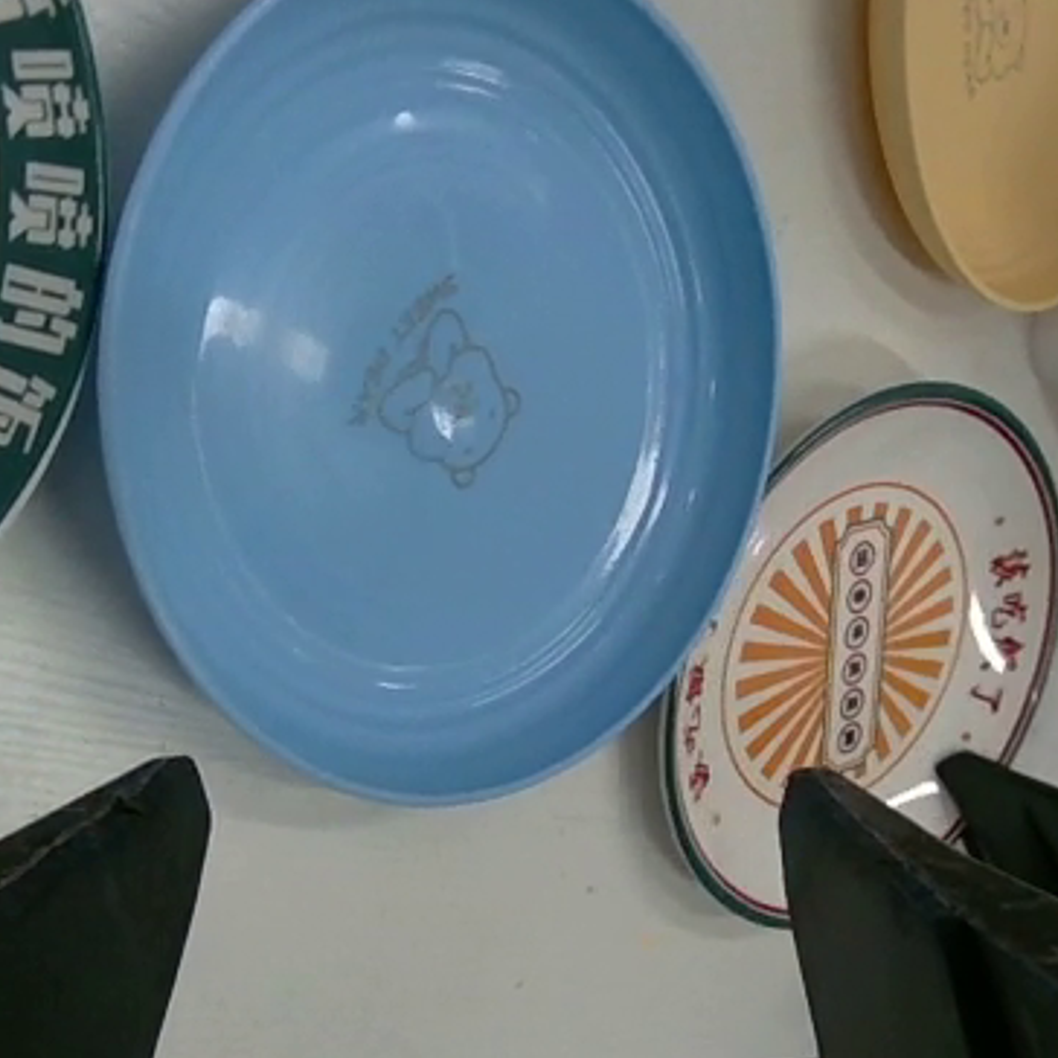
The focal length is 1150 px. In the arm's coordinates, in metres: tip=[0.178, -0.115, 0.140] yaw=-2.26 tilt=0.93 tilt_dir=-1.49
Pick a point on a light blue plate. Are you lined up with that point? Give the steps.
Light blue plate: pixel (437, 373)
Going straight down, the gripper lands at: (79, 610)
Offset right in the image ≈ 0.090 m
Offset up in the image ≈ 0.046 m
Image right, in the arm's axes = (cos(yaw), sin(yaw)) = (cos(-2.26), sin(-2.26)) = (-0.636, -0.772)
Image up, in the arm's axes = (-sin(yaw), cos(yaw)) = (0.772, -0.636)
Move = offset right × image right + offset up × image up = 0.090 × (-0.636, -0.772) + 0.046 × (0.772, -0.636) = (-0.022, -0.099) m
Target = tip + move = (0.178, -0.115) + (-0.022, -0.099) = (0.156, -0.214) m
Distance to move = √((-0.022)² + (-0.099)²) = 0.101 m
Lined up (within 0.02 m)? 0.101 ≥ 0.02, so no
